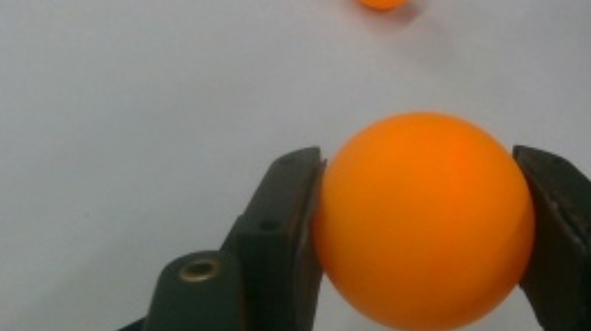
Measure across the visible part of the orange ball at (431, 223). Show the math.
Physical span ≈ 3.5 cm
Endpoints: (320, 198), (532, 247)
Apparent span = √((532 - 320)² + (247 - 198)²) = 218 px
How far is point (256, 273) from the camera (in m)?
0.07
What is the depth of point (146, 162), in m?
0.19
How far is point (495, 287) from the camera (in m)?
0.07
